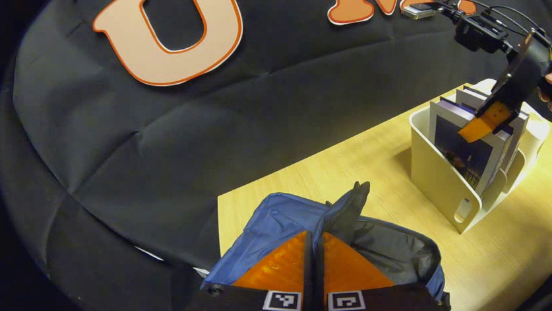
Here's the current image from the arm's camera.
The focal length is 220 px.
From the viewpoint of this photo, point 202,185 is 60.8 centimeters away.
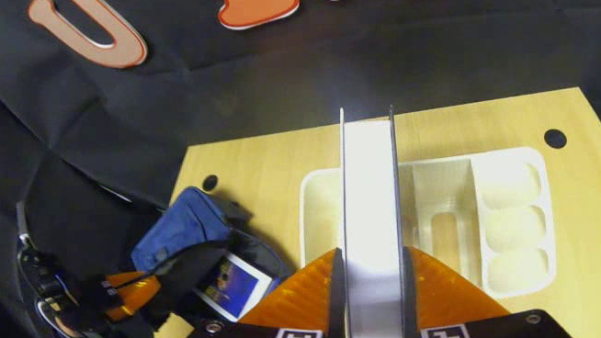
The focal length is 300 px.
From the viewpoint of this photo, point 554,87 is 45.3 centimeters away.
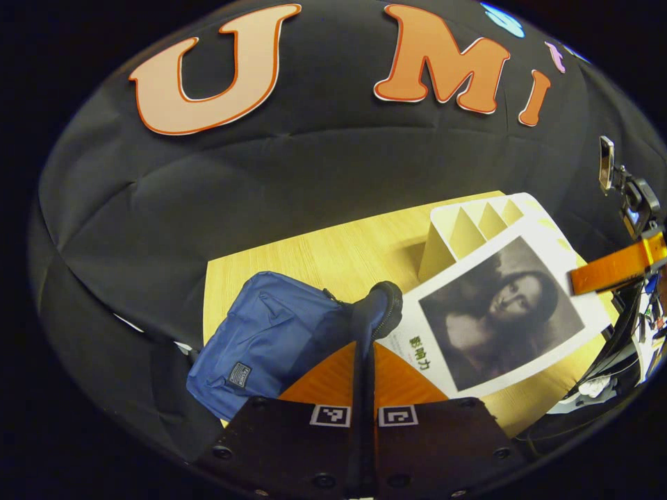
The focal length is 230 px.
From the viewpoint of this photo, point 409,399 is 6.9 centimeters away.
